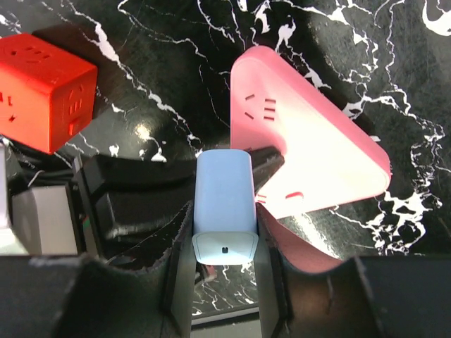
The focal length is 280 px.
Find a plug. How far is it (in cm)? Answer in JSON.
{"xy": [47, 84], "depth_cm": 18.0}
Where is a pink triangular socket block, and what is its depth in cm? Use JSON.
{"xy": [334, 167], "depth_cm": 19.2}
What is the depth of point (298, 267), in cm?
6.3
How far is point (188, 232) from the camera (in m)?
0.109
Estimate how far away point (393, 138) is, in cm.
22.0
